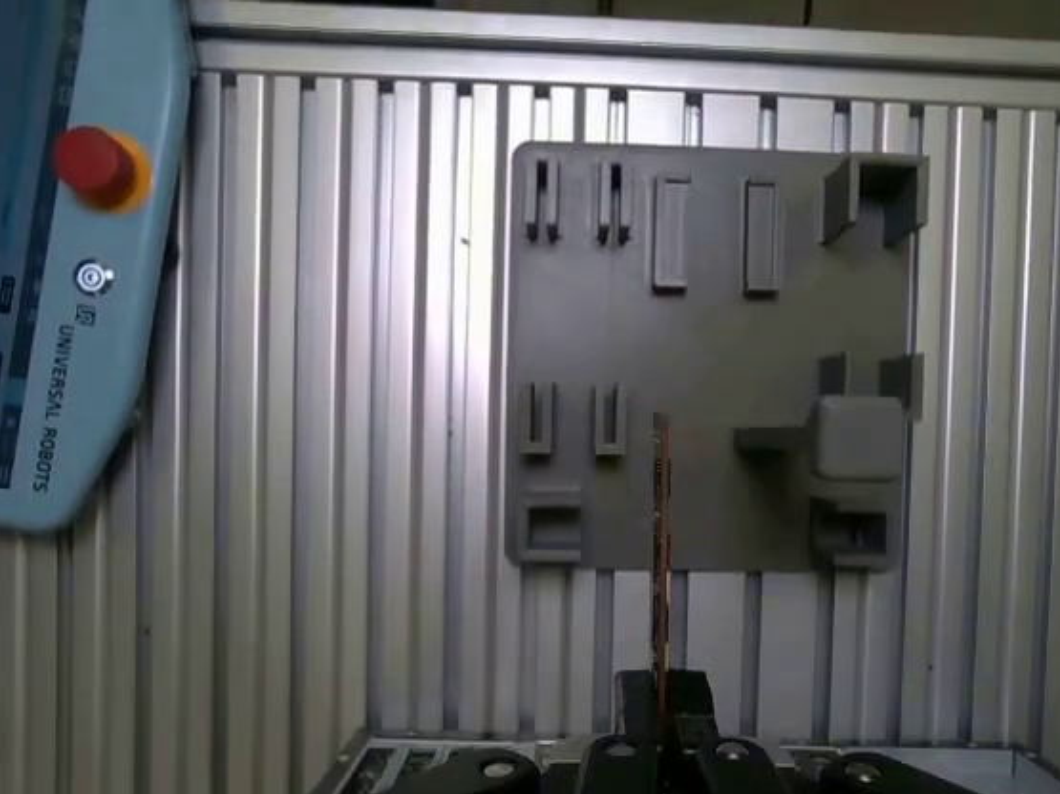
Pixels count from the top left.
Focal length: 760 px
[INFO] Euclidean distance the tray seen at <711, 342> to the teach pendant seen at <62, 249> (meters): 0.31
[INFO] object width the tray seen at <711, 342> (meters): 0.20
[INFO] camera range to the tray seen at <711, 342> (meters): 0.39
